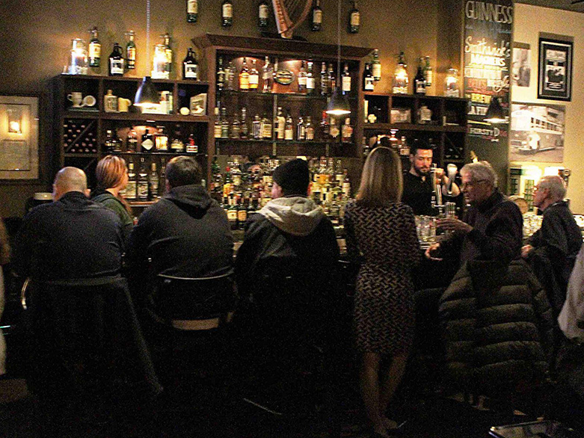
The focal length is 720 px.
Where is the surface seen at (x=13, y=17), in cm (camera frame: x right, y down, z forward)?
(-247, -179, 643)

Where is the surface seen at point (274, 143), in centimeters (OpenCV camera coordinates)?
(-18, -78, 737)

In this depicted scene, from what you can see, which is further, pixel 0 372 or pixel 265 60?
pixel 265 60

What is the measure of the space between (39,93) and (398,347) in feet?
14.3

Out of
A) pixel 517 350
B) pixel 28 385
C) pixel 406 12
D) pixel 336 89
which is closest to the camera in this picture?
pixel 517 350

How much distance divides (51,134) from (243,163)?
1821 millimetres

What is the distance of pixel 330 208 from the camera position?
740 centimetres

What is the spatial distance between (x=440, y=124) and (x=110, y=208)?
4.82 m

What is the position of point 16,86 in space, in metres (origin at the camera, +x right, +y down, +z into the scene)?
(-2.45, -1.18, 6.47)

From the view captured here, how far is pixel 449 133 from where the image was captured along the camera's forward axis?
26.6ft

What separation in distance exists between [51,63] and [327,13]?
9.70ft

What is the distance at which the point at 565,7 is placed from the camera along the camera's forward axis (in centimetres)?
935

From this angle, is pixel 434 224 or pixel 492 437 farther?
pixel 434 224

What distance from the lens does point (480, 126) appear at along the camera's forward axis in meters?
8.48

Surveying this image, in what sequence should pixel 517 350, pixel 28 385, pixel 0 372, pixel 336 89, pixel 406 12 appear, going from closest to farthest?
pixel 0 372 < pixel 517 350 < pixel 28 385 < pixel 336 89 < pixel 406 12

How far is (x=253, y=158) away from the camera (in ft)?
24.0

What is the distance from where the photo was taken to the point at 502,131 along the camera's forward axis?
28.6 feet

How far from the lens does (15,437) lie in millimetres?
3789

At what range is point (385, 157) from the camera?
372 cm

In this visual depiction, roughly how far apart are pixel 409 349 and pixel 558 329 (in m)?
1.09

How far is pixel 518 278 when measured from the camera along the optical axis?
3445mm

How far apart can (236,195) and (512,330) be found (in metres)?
3.91

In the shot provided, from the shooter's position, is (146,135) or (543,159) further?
(543,159)
